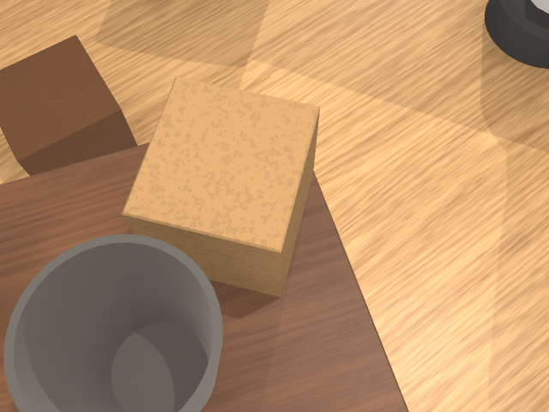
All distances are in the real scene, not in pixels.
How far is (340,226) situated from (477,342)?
101 mm

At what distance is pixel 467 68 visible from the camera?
0.400 m

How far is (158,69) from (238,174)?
208mm

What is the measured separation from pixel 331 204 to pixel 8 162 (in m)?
0.208

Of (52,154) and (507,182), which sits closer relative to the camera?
(52,154)

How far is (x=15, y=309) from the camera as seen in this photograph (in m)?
0.188

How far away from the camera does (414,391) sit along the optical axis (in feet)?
1.036

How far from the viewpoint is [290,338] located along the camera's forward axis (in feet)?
0.857

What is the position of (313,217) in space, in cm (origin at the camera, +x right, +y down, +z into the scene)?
(1.9, 0.6, 28.5)

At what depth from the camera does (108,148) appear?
34.3 centimetres

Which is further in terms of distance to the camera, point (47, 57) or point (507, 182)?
point (507, 182)

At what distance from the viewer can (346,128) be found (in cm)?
38.2

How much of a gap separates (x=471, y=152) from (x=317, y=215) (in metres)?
0.143

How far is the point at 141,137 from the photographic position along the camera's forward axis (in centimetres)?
38.2

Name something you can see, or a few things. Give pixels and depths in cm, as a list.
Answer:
- box [227, 181]: 22.2 cm

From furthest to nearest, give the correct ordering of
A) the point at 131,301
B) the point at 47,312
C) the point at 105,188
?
the point at 105,188 > the point at 131,301 > the point at 47,312

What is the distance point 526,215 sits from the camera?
356 millimetres

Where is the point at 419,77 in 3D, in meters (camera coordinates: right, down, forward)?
(0.098, -0.087, 0.398)
